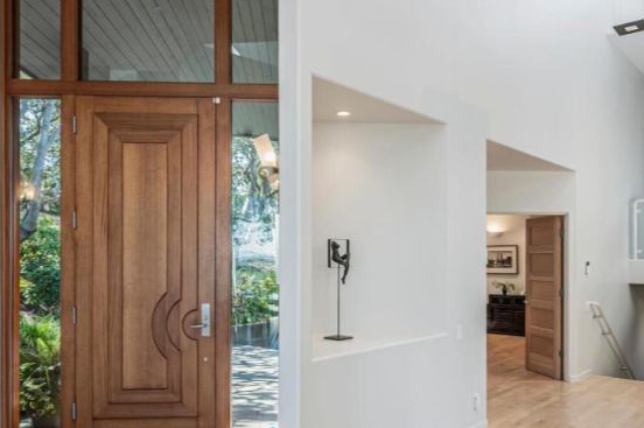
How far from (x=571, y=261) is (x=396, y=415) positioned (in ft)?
14.8

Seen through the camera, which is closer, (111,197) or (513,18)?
(111,197)

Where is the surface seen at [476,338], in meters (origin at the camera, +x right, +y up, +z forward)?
(1.35, -1.10, 5.23)

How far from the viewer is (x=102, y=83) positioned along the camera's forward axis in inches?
189

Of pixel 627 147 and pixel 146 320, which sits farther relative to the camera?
pixel 627 147

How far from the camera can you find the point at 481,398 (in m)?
5.25

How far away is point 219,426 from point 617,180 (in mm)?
7605

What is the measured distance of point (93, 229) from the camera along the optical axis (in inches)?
185

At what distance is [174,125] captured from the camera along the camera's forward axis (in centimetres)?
479

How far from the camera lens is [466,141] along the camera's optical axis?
516cm

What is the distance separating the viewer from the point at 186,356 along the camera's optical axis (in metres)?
4.65

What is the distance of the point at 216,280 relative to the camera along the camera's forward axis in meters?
4.71

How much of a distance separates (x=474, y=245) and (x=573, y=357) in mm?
3437

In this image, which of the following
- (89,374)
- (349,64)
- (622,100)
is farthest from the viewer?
(622,100)

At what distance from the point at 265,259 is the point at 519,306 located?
9.52m

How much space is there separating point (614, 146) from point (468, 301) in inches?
226

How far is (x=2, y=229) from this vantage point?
4.64 metres

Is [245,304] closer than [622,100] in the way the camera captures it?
Yes

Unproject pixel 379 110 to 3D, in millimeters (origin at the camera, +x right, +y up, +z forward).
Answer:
(420, 727, 4462)

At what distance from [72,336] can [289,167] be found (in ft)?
7.58

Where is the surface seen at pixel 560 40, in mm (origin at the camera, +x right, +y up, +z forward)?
(2902, 2077, 7550)

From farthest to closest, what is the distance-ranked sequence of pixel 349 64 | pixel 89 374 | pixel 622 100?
pixel 622 100 → pixel 89 374 → pixel 349 64

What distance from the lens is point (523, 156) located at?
674 centimetres
